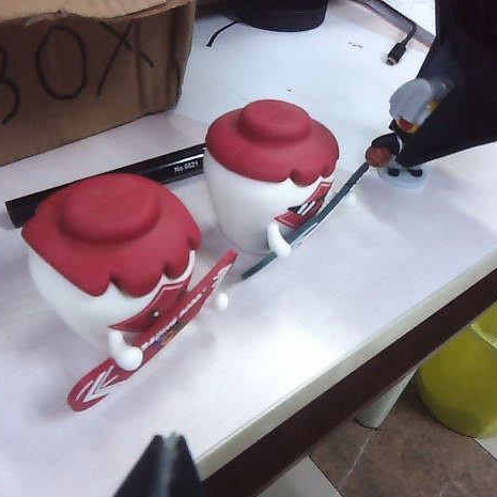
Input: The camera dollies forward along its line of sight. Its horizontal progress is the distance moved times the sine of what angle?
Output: Roughly 47 deg
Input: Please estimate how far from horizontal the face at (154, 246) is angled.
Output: Roughly 29 deg
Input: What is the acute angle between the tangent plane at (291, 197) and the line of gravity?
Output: Roughly 12 deg
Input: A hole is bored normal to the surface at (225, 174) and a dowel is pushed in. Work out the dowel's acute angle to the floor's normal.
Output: Roughly 78 deg
